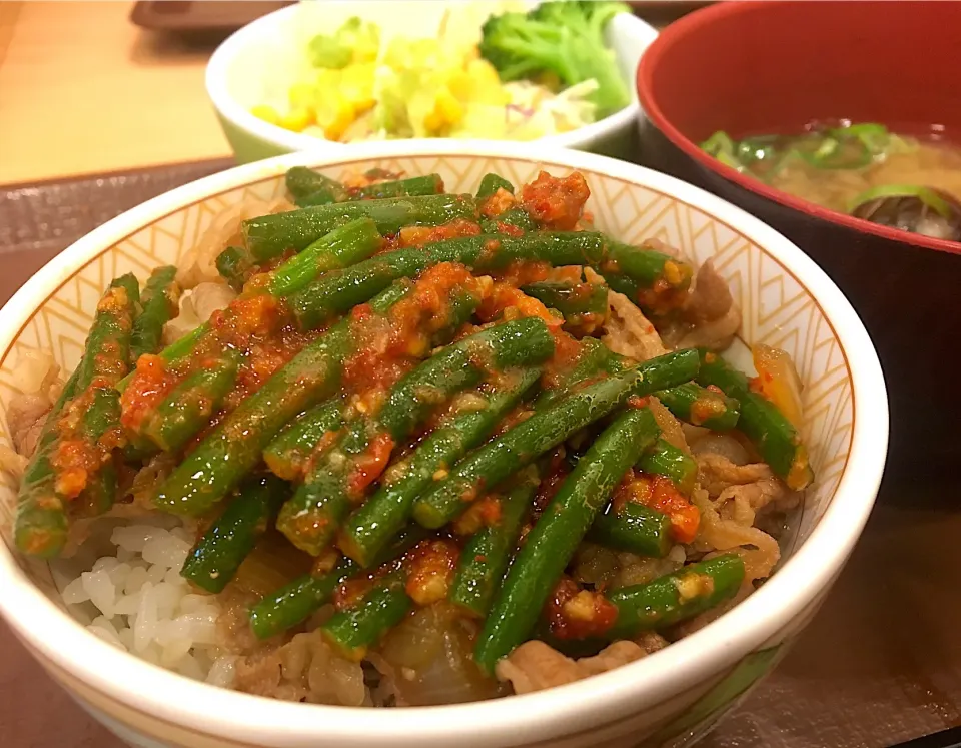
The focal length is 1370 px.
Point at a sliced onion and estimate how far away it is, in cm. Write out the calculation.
Location: (436, 660)
Endpoints: (399, 625), (482, 700)
Apparent size = sqrt((482 - 399)^2 + (700 - 625)^2) = 112 px
Physical size: about 1.8 cm
Depth = focal length * physical size / apparent size = 1370 * 1.8 / 112 = 22.0 cm
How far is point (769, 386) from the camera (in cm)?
26.7
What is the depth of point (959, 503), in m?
0.314
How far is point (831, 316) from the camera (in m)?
0.259
